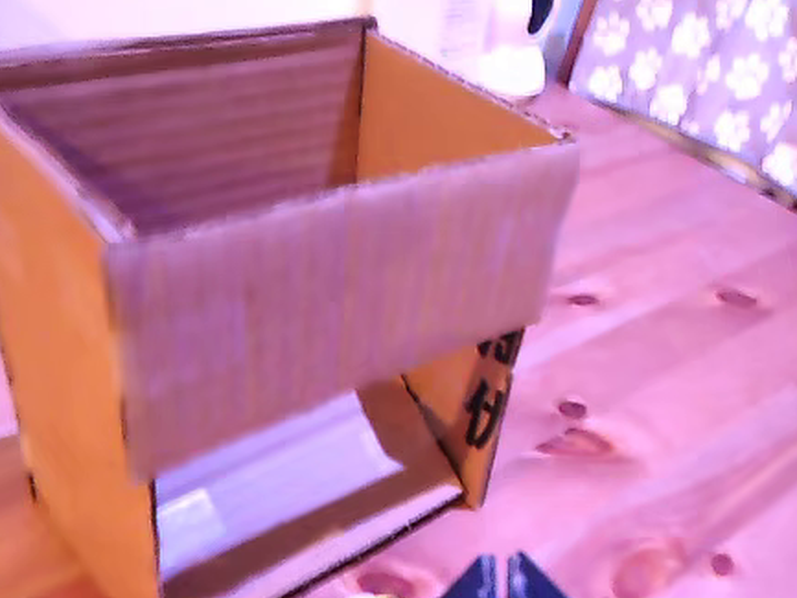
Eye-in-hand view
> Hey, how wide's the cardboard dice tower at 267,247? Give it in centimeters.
18.8cm
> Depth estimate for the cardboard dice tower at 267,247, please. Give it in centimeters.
20.0cm
